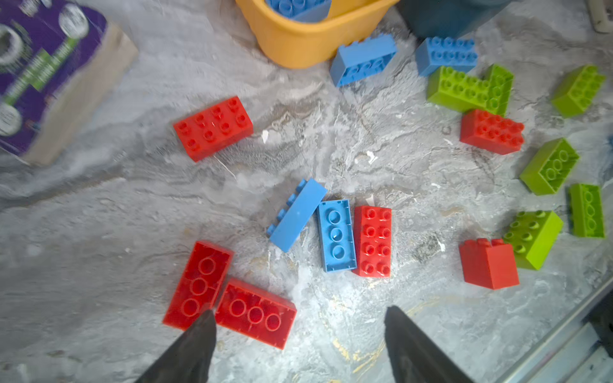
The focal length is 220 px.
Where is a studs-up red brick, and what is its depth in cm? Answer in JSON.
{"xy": [218, 126], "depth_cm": 19.9}
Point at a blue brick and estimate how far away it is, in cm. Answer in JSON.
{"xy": [284, 233], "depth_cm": 18.5}
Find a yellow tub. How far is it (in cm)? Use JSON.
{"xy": [297, 44], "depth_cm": 19.7}
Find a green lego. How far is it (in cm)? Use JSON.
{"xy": [535, 229], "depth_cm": 23.2}
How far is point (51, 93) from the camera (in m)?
0.174
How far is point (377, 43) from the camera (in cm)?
22.3
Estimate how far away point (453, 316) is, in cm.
23.4
